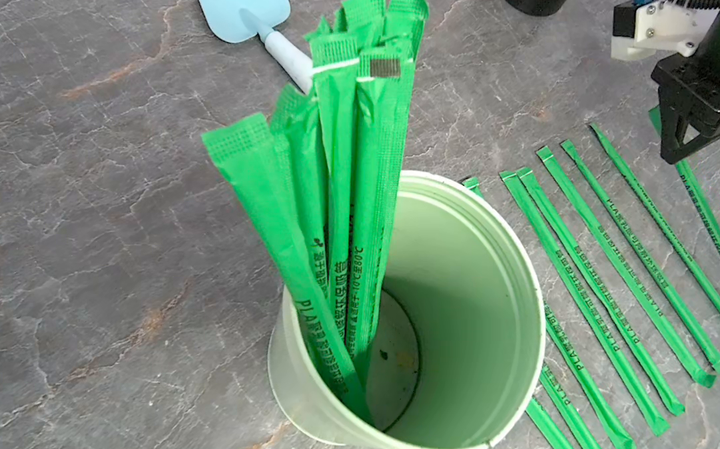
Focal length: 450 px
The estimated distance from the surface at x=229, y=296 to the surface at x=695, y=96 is 14.0 inches.
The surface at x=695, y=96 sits 12.5 inches from the camera.
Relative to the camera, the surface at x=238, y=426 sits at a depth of 11.0 inches.
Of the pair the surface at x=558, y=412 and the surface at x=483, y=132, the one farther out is the surface at x=483, y=132.
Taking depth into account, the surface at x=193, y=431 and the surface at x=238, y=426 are 1.0 inches apart.
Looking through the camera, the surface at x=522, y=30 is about 18.8 inches away.
